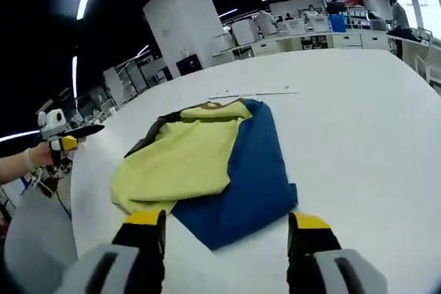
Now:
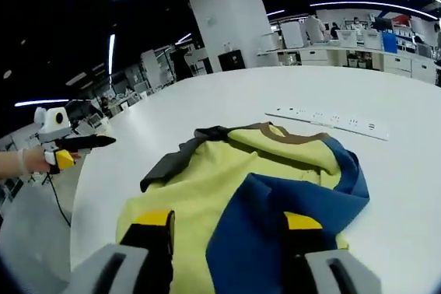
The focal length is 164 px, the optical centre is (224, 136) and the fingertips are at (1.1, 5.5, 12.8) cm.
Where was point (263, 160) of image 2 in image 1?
[203, 124]
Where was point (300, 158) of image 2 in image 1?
[225, 114]
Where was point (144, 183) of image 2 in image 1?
[125, 158]
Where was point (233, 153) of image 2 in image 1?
[184, 125]
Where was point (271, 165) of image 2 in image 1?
[209, 125]
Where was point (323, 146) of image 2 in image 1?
[239, 104]
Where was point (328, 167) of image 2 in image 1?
[243, 114]
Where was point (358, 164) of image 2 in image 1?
[264, 105]
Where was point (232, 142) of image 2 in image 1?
[184, 119]
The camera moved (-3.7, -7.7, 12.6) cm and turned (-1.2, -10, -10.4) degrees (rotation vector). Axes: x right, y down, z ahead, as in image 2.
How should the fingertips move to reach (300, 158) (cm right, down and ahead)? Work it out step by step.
Match in image 1: (225, 114)
Lens distortion: small
With the camera's turn undone = (225, 114) rotated by (1.2, 10, 10.4) degrees = (258, 113)
Disparity in y = 113 - 158 = -45 px
Pixels from centre = 113 - 136 = -23 px
Depth = (focal length * move down - pixels from centre * move ahead) / disparity = (164 * (-7.7) - (-23) * 12.6) / (-45) = (-1262.8 - (-289.8)) / (-45) = -973 / (-45) = 21.6 cm
Right of the camera ≈ 10.9 cm
Down from the camera ≈ 3.1 cm
From the fingertips = (right, down, depth) - fingertips = (10.9, 3.1, 21.6) - (1.1, 5.5, 12.8) = (9.8, -2.4, 8.8) cm
Between the fingers? no
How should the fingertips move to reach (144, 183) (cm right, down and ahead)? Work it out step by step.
Match in image 1: (125, 158)
Lens distortion: too large to triangulate
Depth ≈ 25.9 cm
Right of the camera ≈ -14.3 cm
Down from the camera ≈ 8.5 cm
From the fingertips = (right, down, depth) - fingertips = (-14.3, 8.5, 25.9) - (1.1, 5.5, 12.8) = (-15.4, 3.0, 13.1) cm
Between the fingers? no
